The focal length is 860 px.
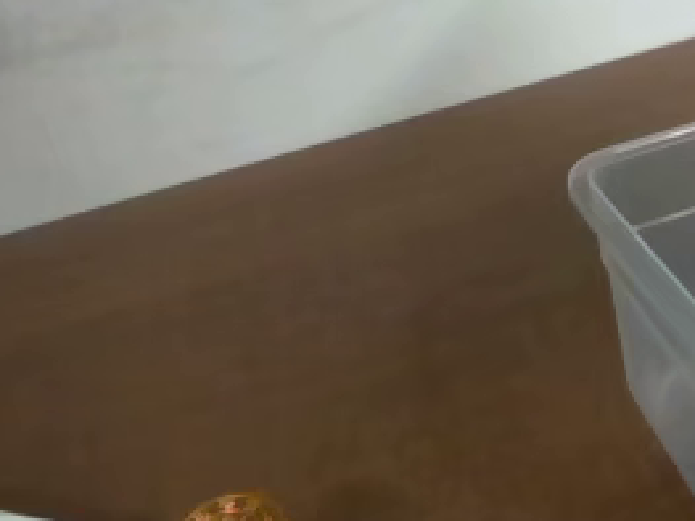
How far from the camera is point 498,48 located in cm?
61.4

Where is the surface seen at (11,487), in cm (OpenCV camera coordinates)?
(-15.2, 10.3, 39.9)

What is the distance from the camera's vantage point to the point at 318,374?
0.411 meters

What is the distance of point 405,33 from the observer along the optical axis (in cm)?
60.0

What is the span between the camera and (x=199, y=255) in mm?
538

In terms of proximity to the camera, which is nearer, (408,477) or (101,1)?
(408,477)

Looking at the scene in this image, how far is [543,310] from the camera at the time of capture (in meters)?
0.408

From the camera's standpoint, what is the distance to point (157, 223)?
59.0 cm

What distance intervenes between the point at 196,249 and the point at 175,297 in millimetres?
49

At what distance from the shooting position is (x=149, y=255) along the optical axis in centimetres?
55.4

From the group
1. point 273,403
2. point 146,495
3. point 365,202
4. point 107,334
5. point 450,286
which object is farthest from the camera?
point 365,202

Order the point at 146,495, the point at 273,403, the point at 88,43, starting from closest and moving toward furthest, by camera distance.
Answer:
1. the point at 146,495
2. the point at 273,403
3. the point at 88,43

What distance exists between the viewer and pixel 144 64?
0.588 meters

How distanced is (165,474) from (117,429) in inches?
1.88

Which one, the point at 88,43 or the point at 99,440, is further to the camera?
the point at 88,43

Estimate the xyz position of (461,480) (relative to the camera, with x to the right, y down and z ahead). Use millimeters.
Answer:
(44, 85, 335)

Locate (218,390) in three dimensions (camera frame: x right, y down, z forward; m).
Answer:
(-0.062, 0.062, 0.422)

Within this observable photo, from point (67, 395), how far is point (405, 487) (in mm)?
200

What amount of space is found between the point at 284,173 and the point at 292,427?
10.13 inches

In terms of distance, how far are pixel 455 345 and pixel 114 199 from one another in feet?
1.081

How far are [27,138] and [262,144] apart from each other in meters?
0.163

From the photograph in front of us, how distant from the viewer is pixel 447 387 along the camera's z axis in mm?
381

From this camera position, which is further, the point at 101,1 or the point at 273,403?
the point at 101,1
